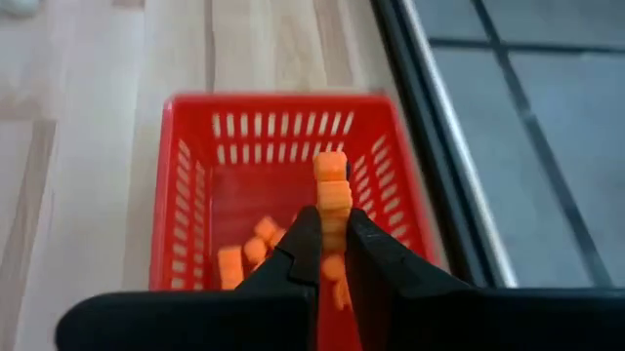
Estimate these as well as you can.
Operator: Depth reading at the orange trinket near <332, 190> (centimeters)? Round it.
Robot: 10 cm
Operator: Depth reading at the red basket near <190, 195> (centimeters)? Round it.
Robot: 16 cm
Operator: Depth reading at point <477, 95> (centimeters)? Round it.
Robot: 129 cm
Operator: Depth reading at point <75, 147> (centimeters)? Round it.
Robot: 19 cm
